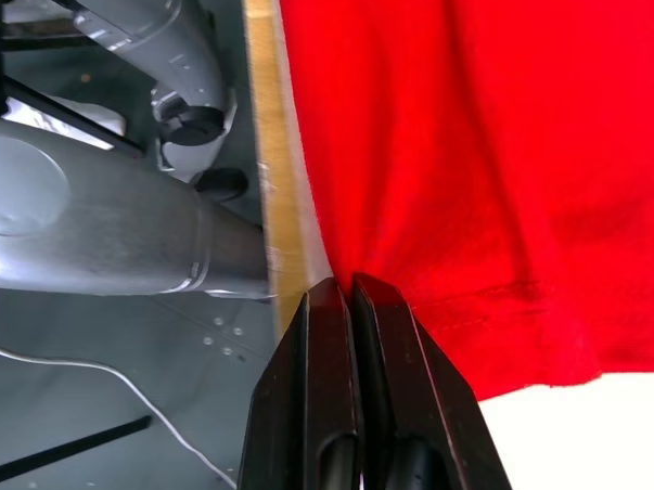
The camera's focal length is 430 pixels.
From the hem @ (500, 340), how far is the spot at (123, 198)?

Going straight from the hem @ (500, 340) to the spot at (123, 198) covers 25.3 cm.

From the spot at (479, 235), how far is the spot at (448, 275)?

Going straight from the spot at (479, 235) to the spot at (448, 275) covers 1.4 cm.

From the spot at (584, 373), how far is the spot at (287, 294)?

Going straight from the spot at (584, 373) to the spot at (287, 294) covers 7.1 cm.

From the spot at (49, 187), how far is the spot at (520, 333)?

Going straight from the spot at (49, 187) to the spot at (520, 333) covers 24.7 cm.

Is it the hem @ (500, 340) or the spot at (49, 187) that's closer to the camera?

Checking the hem @ (500, 340) against the spot at (49, 187), the one with less depth is the hem @ (500, 340).

Looking at this photo, is the spot at (123, 198) farther from the camera than the spot at (448, 275)? Return a boolean.

True

Tell me the distance from the camera to the spot at (520, 333).

The spot at (520, 333) appears at a camera distance of 9.9 cm.

Depth of the spot at (287, 294) from the viewer?

Seen from the camera, the spot at (287, 294) lies at a depth of 10.3 cm.

